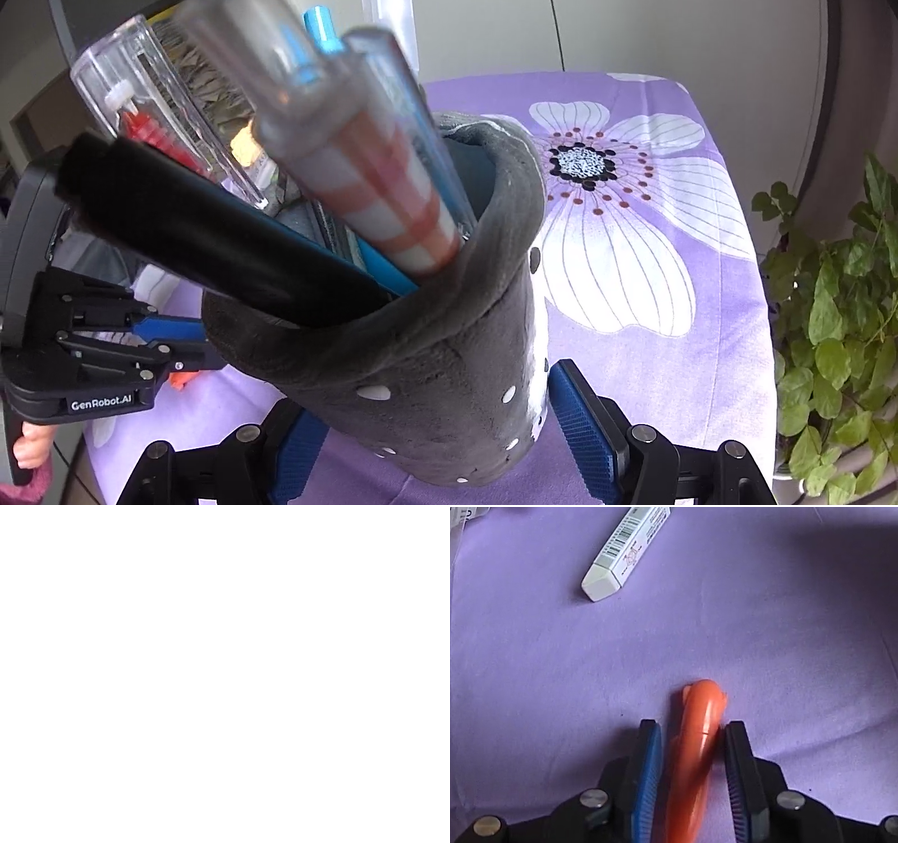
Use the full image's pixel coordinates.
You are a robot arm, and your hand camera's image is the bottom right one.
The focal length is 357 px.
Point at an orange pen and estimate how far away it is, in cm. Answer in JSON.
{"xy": [696, 762], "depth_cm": 11.0}
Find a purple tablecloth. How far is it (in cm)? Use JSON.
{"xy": [811, 622], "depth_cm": 13.6}
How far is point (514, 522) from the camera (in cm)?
16.9
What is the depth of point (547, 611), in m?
0.149
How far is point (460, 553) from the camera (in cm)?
16.7
